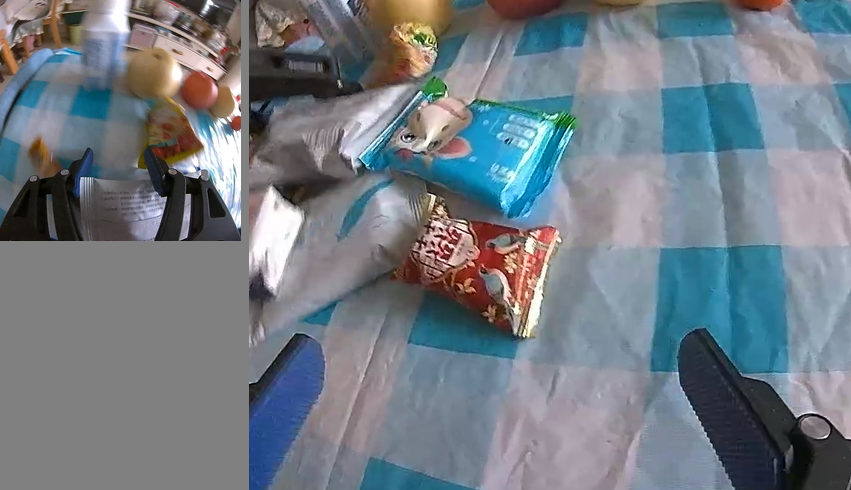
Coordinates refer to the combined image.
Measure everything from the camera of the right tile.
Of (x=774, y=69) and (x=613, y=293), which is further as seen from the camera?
(x=774, y=69)

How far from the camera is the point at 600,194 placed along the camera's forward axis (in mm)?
220

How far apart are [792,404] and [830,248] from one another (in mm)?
71

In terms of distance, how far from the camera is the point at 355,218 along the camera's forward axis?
0.759 feet

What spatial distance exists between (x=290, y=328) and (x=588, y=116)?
0.22 m

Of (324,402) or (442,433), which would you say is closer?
(442,433)

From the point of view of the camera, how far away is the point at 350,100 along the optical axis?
27.2 centimetres

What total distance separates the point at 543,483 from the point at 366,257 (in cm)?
14.4

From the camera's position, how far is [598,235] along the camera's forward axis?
8.16 inches

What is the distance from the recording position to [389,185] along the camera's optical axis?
24.2cm

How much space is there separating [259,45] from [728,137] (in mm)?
1630

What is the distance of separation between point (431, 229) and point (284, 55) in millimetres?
154

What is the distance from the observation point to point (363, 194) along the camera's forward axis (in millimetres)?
240

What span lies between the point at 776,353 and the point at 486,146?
17.2 cm

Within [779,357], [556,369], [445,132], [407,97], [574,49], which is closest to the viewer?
[779,357]

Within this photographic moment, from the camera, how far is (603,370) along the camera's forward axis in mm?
170

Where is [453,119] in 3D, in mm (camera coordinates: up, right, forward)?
(72, -55, 242)

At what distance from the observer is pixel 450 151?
0.23 metres

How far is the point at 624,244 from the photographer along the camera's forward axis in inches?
7.90

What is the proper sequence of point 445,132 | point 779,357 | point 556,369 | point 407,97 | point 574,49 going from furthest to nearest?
point 574,49 → point 407,97 → point 445,132 → point 556,369 → point 779,357

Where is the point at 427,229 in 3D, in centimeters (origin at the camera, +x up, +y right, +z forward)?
(0.7, -5.8, 20.4)

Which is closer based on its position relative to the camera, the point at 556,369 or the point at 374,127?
the point at 556,369

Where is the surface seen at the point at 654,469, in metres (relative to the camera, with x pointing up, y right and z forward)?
(-0.082, 0.039, 0.142)
